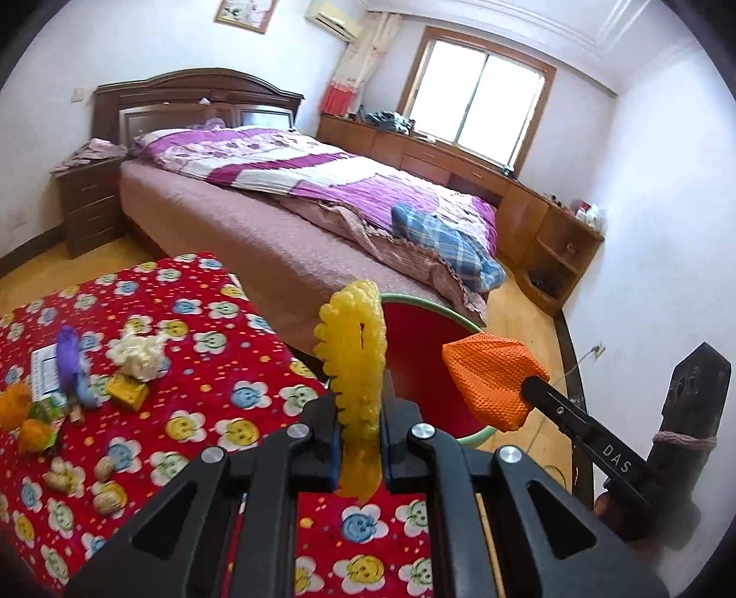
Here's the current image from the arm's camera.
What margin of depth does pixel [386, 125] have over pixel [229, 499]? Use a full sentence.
Along the optical axis, pixel [386, 125] is offset behind pixel [229, 499] by 8.4 ft.
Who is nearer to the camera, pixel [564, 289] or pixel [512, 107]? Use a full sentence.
Depth-wise, of pixel [564, 289] and pixel [512, 107], the nearer is pixel [564, 289].
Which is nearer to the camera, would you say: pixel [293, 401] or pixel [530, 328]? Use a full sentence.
Between pixel [530, 328] and pixel [293, 401], the nearer to the camera turns out to be pixel [293, 401].
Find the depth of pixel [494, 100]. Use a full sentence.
The z-distance from the camera to pixel [494, 100] is 7.8 ft.
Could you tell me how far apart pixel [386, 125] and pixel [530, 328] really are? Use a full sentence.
As the crow flies, pixel [386, 125] to pixel [530, 328] is 8.1 ft.
